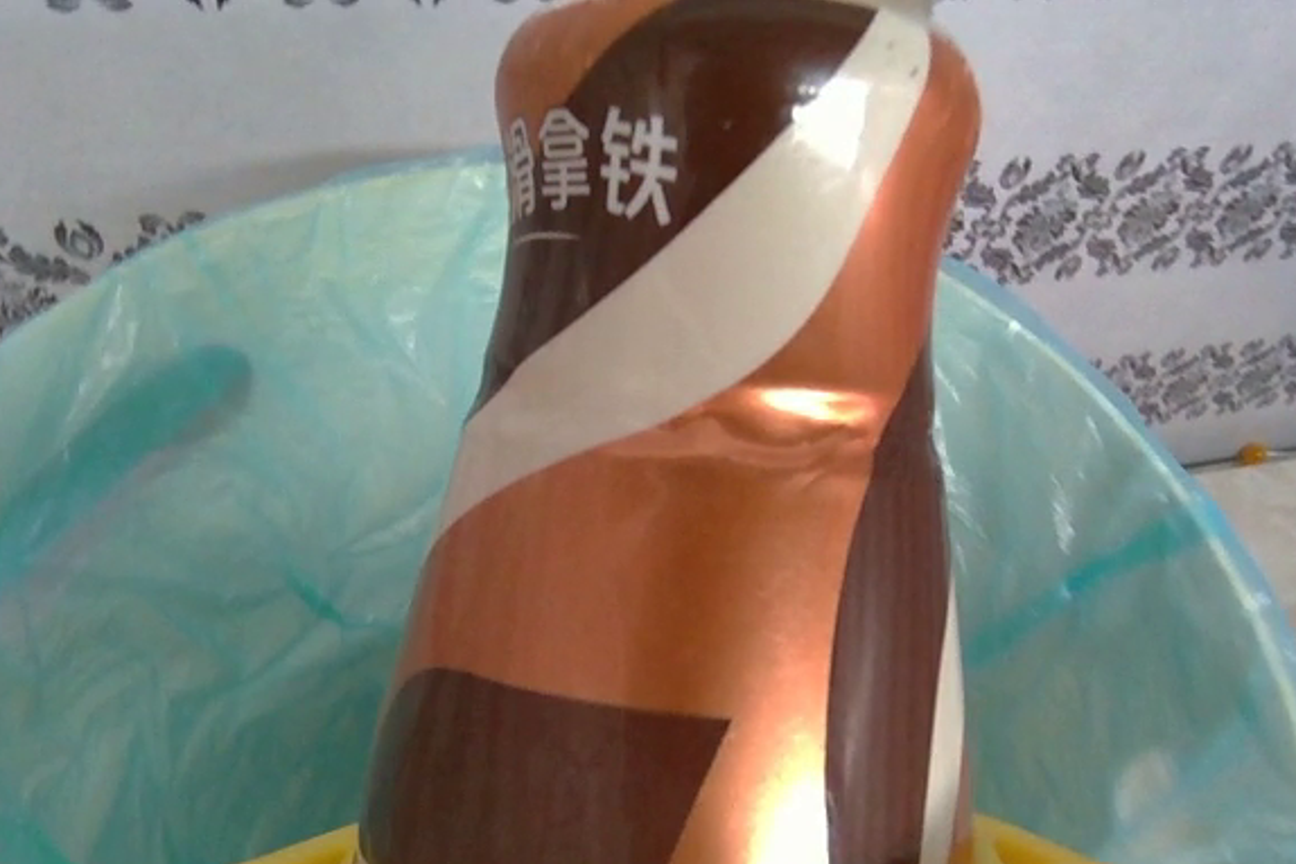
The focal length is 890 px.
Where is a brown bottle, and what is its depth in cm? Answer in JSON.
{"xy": [687, 560], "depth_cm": 6.4}
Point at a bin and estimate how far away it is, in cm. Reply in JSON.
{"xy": [159, 560], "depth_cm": 22.7}
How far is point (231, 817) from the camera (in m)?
0.291
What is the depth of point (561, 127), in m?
0.069
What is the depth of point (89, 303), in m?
0.185
